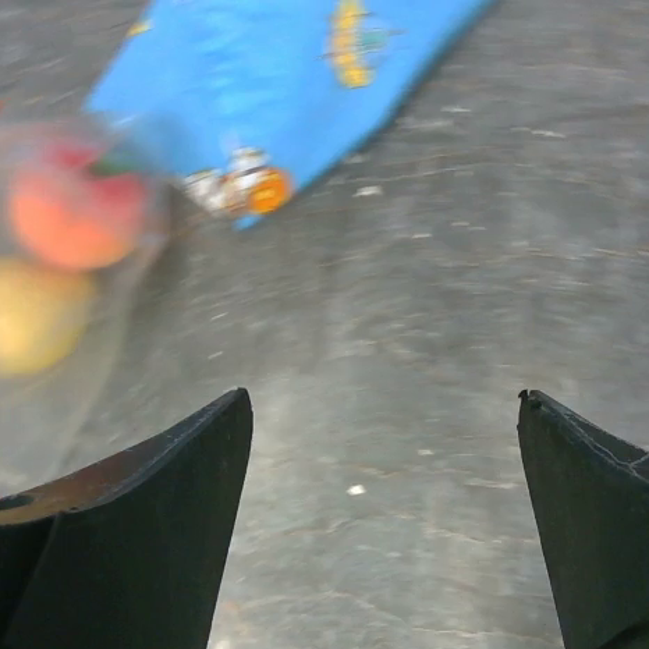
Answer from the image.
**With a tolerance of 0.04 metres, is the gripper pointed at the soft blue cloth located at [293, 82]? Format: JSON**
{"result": false}

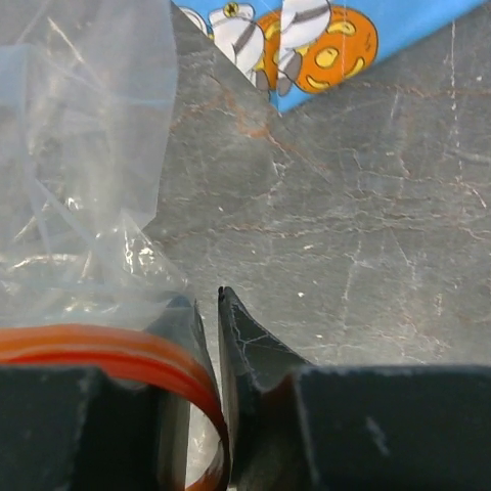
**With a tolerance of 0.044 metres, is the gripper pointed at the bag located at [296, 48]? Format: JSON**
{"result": false}

